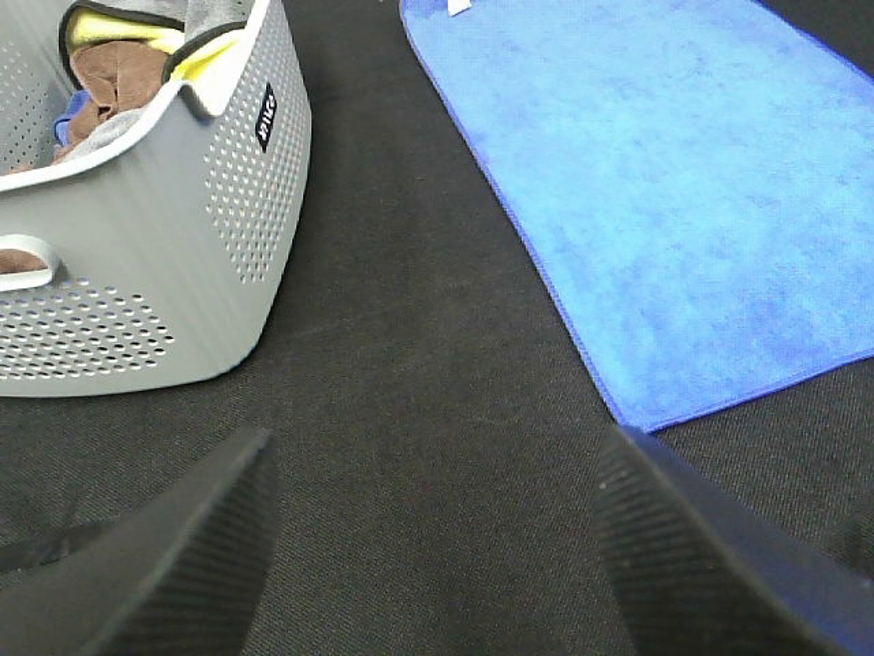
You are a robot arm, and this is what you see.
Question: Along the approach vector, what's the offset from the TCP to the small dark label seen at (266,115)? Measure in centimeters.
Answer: 39.0 cm in the pointing direction.

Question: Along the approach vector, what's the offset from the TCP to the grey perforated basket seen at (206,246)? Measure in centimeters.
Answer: 27.0 cm in the pointing direction.

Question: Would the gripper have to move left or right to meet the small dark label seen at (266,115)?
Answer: Left.

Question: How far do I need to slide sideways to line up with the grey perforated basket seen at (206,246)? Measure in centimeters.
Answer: 12.6 cm to the left.

